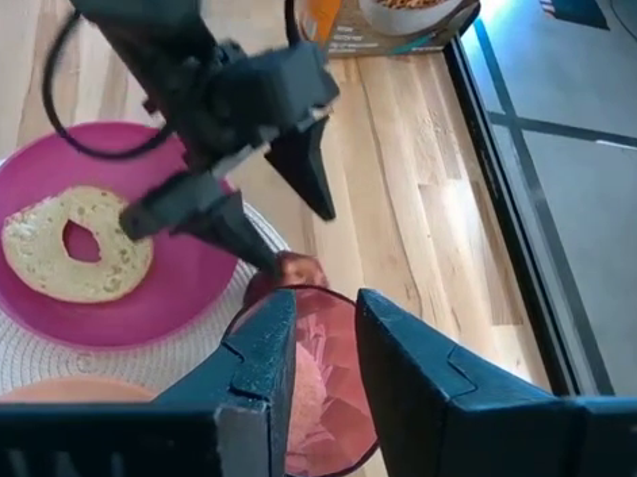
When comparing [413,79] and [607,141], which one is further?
[607,141]

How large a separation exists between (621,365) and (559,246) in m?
0.47

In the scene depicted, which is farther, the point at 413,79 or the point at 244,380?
the point at 413,79

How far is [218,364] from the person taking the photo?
0.219ft

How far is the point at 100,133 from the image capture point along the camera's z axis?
366 mm

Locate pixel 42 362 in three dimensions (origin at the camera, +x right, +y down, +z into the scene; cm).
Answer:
(-19.7, 8.9, 30.3)

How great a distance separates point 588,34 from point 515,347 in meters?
2.84

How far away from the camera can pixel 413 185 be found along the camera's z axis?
499mm

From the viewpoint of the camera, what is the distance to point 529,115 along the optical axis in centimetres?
208.0

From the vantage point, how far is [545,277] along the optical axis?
0.49m

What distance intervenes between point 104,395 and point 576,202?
2074 mm

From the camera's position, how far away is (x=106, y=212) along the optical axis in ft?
1.11

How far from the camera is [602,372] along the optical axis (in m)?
1.56

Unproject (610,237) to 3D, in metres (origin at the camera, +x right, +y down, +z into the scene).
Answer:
(1.219, -0.005, 1.894)

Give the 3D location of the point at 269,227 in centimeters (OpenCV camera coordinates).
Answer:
(-4.6, -1.0, 41.2)

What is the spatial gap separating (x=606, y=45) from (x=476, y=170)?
272.3 centimetres

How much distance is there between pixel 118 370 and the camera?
31.7cm

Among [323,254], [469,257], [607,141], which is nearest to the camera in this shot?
[323,254]

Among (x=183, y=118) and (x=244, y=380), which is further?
(x=183, y=118)

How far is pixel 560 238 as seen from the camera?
1785 millimetres

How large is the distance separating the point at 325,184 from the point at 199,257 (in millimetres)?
123

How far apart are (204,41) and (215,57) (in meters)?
0.01

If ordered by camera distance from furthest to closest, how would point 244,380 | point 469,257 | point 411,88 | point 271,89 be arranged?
point 411,88, point 469,257, point 271,89, point 244,380
